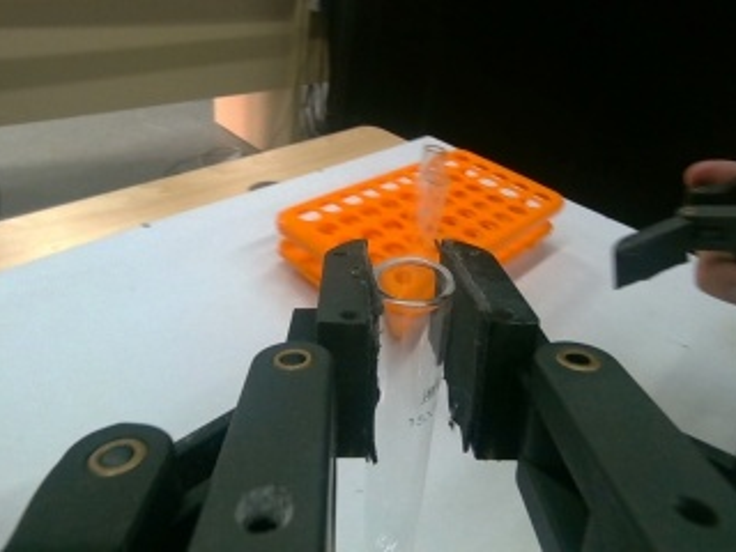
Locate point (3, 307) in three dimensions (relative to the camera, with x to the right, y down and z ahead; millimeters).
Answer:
(-239, 20, 318)

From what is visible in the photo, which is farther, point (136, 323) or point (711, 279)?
point (136, 323)

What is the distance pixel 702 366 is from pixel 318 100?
5.786 ft

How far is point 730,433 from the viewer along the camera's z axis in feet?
1.058

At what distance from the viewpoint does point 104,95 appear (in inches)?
56.67

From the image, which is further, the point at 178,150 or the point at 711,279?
the point at 178,150

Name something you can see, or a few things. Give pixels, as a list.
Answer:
- clear glass test tube (405, 380)

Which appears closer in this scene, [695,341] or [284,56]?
[695,341]

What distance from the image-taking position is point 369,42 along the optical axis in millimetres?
1415

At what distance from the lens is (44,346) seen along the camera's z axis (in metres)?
0.298

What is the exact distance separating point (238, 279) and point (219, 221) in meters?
0.081

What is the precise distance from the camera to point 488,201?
43.1cm

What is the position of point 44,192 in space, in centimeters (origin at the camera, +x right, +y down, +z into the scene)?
(-109.4, -28.4, 164.8)

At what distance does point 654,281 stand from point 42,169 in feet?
6.515

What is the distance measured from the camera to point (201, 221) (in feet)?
1.404

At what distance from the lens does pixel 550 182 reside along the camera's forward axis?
1.195m

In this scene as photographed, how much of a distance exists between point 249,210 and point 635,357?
339mm

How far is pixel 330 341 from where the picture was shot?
8.0 centimetres
